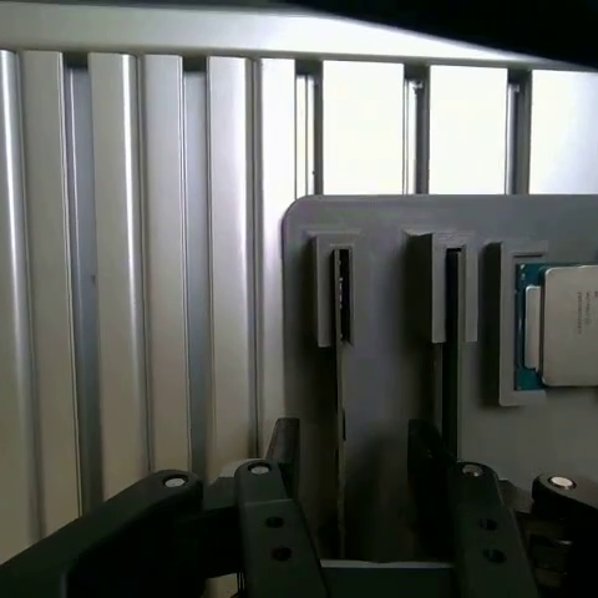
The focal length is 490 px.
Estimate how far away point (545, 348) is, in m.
0.17
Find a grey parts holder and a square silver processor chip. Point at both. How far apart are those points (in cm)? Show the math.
Grey parts holder: at (426, 285), depth: about 16.1 cm
Square silver processor chip: at (593, 304), depth: about 16.9 cm
Gap across the image: about 6.0 cm
Depth gap = 16.9 - 16.1 = 0.8 cm
Straight-line distance = sqrt(gap across the image^2 + depth gap^2) = sqrt(6.0^2 + 0.8^2) = 6.1 cm
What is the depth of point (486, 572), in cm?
7.1
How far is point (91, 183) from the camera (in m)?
0.18
